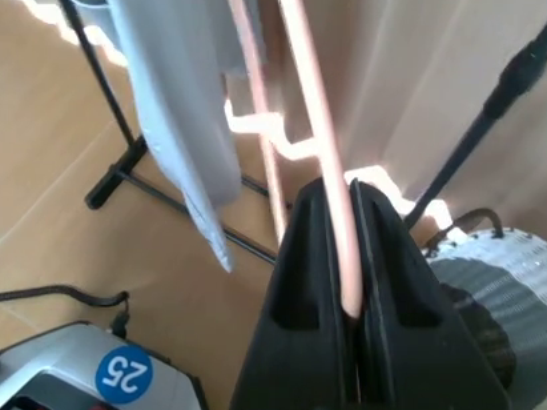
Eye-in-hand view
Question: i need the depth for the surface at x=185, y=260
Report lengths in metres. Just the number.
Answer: 1.118

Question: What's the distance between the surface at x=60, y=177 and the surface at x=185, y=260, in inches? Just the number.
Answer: 15.9

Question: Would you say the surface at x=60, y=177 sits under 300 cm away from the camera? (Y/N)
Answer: Y

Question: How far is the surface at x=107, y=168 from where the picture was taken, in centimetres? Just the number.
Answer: 119.2

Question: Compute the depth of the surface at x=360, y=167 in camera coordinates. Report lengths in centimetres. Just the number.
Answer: 116.9

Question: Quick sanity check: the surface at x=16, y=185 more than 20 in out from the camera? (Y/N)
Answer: Y

